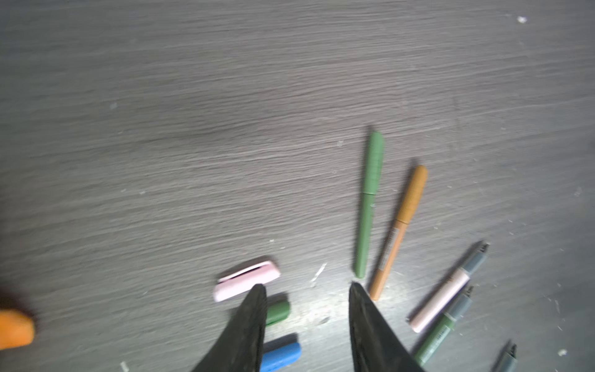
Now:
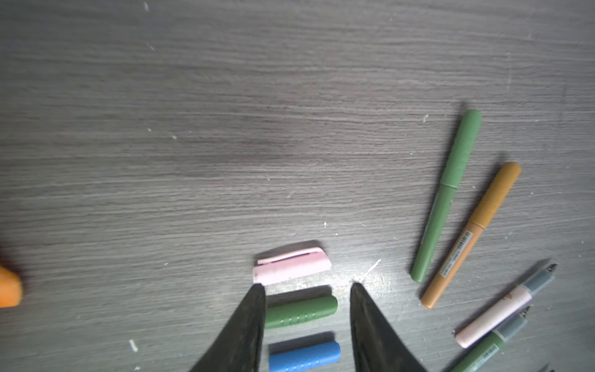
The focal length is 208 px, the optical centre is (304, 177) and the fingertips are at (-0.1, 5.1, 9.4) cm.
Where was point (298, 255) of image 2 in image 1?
[251, 269]
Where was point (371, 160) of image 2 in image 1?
[301, 183]
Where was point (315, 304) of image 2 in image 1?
[272, 311]
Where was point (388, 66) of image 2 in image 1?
[300, 111]
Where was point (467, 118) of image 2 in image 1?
[372, 138]
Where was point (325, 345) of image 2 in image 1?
[289, 346]
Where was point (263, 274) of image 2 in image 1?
[223, 290]
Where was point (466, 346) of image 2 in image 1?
[419, 331]
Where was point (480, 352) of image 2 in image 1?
[434, 335]
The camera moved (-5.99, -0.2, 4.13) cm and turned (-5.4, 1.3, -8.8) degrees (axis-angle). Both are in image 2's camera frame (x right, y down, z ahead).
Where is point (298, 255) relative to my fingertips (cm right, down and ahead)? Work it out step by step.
Same point in image 1: (251, 269)
Lens distortion: small
With the camera's turn undone = (251, 269) rotated by (5.4, -1.3, 8.8) degrees = (236, 238)
Shift in x = 236 - 298 = -62 px
Pixels from centre = 236 - 304 = -68 px
Depth = (focal length * move right - pixels from centre * move ahead) / shift = (208 * (-5.99) - (-68) * 4.13) / (-62) = (-1245.92 - (-280.84)) / (-62) = -965.08 / (-62) = 15.6 cm
Right of the camera: about -0.4 cm
Down from the camera: about 5.4 cm
Offset = (right, down, depth) - fingertips = (-0.4, 5.4, 15.6) - (-0.1, 5.1, 9.4) = (-0.3, 0.3, 6.2) cm
Is that point where the fingertips would close? no
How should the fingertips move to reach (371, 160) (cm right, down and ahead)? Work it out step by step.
Same point in image 1: (301, 183)
Lens distortion: small
With the camera's turn undone = (301, 183) rotated by (5.4, -1.3, 8.8) degrees = (297, 163)
Shift in x = 297 - 371 = -74 px
Pixels from centre = 297 - 304 = -7 px
Depth = (focal length * move right - pixels from centre * move ahead) / shift = (208 * (-5.99) - (-7) * 4.13) / (-74) = (-1245.92 - (-28.91)) / (-74) = -1217.01 / (-74) = 16.4 cm
Right of the camera = (x - centre x) * depth / focal length = (371 - 304) * 16.4 / 208 = 5.3 cm
Down from the camera = (y - centre y) * depth / focal length = (160 - 177) * 16.4 / 208 = -1.3 cm
Offset = (right, down, depth) - fingertips = (5.3, -1.3, 16.4) - (-0.1, 5.1, 9.4) = (5.4, -6.4, 7.0) cm
Is that point where the fingertips would close? no
